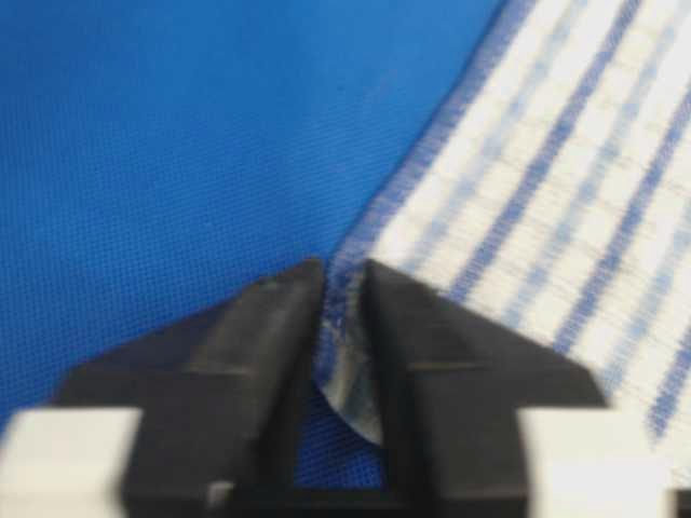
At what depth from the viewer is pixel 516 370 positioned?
0.09 metres

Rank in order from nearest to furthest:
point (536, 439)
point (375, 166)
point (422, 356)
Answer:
point (536, 439)
point (422, 356)
point (375, 166)

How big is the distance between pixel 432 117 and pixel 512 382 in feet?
0.37

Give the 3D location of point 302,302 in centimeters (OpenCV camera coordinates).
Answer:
(-0.6, 0.8, 12.9)

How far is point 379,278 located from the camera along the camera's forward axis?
0.14 m

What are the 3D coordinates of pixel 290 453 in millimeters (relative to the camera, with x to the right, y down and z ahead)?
(-8, 37, 129)

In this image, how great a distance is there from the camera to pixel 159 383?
9.1 centimetres

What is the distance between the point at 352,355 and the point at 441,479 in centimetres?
8.0

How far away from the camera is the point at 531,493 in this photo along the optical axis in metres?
0.07

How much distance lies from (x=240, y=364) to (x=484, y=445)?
3.4cm

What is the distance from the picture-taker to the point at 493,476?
0.08 metres

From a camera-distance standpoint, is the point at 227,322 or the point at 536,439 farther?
the point at 227,322

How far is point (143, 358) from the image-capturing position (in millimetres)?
96

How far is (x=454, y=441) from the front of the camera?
8.8 cm

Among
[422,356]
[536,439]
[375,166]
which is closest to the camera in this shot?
[536,439]

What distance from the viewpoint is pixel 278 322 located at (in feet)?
0.38

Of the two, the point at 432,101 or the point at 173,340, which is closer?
the point at 173,340

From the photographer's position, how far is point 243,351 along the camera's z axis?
10.0 cm

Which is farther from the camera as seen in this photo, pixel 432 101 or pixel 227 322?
pixel 432 101

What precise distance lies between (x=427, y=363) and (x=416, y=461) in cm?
1.3

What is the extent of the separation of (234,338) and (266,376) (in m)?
0.01

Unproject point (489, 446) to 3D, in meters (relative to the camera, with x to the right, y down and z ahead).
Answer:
(0.019, 0.023, 0.084)

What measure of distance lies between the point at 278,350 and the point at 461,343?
0.03 metres
